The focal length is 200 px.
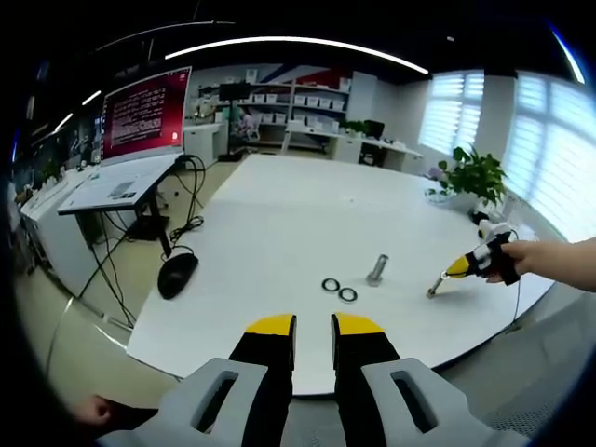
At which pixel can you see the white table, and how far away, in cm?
[279, 223], 52.5 cm

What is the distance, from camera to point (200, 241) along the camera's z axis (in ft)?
1.375

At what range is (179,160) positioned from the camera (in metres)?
0.397

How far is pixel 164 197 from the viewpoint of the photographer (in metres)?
2.124

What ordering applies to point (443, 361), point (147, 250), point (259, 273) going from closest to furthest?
point (443, 361) < point (259, 273) < point (147, 250)

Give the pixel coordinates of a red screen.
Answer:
[145, 112]

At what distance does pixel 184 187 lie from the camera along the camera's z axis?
8.029 ft

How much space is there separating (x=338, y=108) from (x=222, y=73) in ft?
11.302

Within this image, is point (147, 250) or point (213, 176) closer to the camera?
point (147, 250)

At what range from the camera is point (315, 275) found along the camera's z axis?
38.5cm

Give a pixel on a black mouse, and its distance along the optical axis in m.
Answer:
(177,275), 0.294 m

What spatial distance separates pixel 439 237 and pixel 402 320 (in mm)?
406

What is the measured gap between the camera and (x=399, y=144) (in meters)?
3.098

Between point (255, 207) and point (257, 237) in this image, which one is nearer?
point (257, 237)

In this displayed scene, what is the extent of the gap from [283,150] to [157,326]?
159.75 inches

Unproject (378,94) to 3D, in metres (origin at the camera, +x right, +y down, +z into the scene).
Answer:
(1.821, -3.516, 4.158)

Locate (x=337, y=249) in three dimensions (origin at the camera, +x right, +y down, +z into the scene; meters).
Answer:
(0.065, 0.053, 0.464)

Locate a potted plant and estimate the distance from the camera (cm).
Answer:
(475, 172), 67.0 cm

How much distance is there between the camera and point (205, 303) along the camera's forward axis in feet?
0.948

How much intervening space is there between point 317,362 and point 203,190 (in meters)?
2.732

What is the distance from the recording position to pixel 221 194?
642mm

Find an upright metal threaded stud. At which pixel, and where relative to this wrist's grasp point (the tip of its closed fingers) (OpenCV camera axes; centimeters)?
(378, 270), offset (13.7, 3.5, 24.0)
